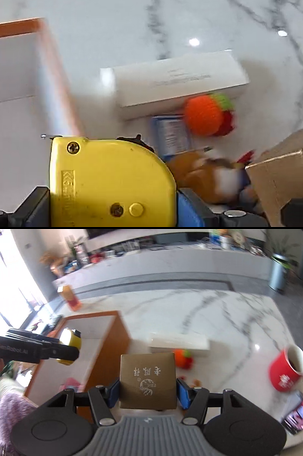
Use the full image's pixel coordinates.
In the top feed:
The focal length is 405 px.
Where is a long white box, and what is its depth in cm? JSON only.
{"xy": [177, 83], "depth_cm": 41.8}
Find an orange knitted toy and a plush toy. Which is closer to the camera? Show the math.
Orange knitted toy: pixel (210, 113), depth ≈ 39.5 cm
Plush toy: pixel (210, 180), depth ≈ 32.6 cm
Compare the depths: 32.6 < 39.5
Closer: plush toy
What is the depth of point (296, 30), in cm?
54.9
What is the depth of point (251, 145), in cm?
42.7
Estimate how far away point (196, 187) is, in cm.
32.5
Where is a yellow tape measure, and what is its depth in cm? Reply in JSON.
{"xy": [110, 204], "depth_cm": 13.8}
